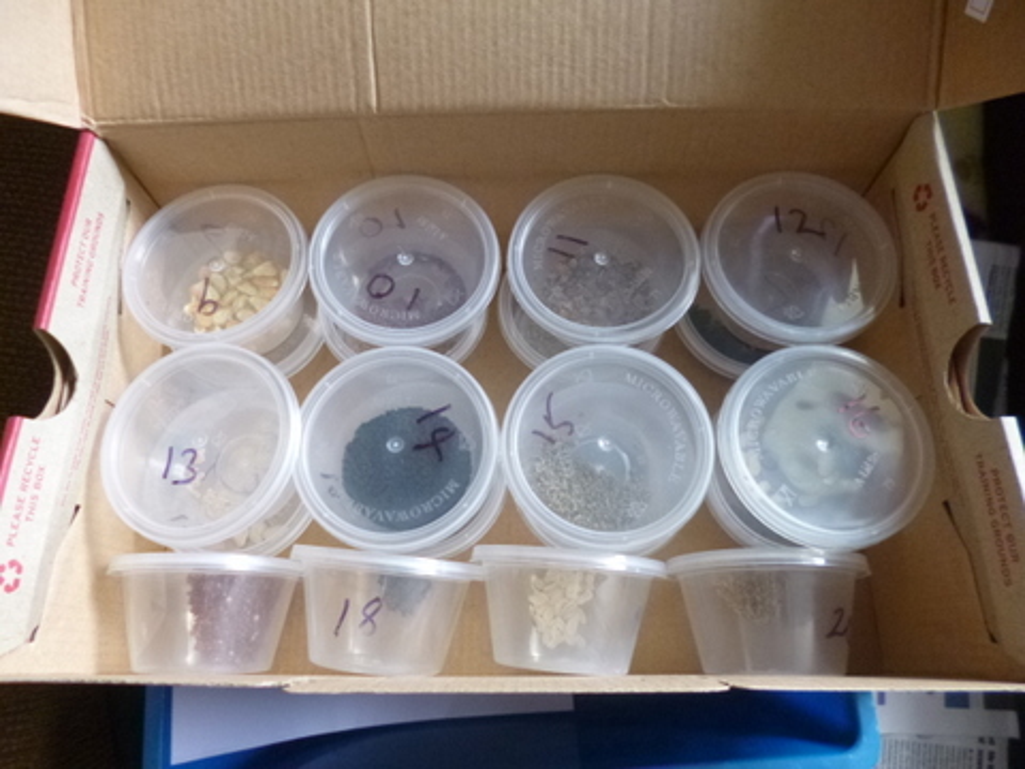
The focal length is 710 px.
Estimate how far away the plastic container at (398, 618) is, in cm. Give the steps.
Edge pixels: (291, 558), (482, 580)
Actual size ≈ 7.8 cm
Apparent size = √((482 − 291)² + (580 − 558)²) = 192 px
Distance = focal length × actual size ÷ apparent size = 710 × 7.8 ÷ 192 = 28.8 cm
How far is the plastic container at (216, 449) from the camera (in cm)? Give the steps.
Edge pixels: (203, 344), (203, 551)
Actual size ≈ 8.3 cm
Apparent size = 551 − 344 = 207 px
Distance = focal length × actual size ÷ apparent size = 710 × 8.3 ÷ 207 = 28.5 cm
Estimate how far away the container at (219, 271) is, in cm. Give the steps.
Edge pixels: (121, 271), (307, 271)
Actual size ≈ 8.1 cm
Apparent size = 307 − 121 = 186 px
Distance = focal length × actual size ÷ apparent size = 710 × 8.1 ÷ 186 = 30.9 cm
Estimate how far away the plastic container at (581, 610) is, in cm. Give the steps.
Edge pixels: (472, 558), (666, 577)
Actual size ≈ 7.7 cm
Apparent size = √((666 − 472)² + (577 − 558)²) = 195 px
Distance = focal length × actual size ÷ apparent size = 710 × 7.7 ÷ 195 = 28.0 cm
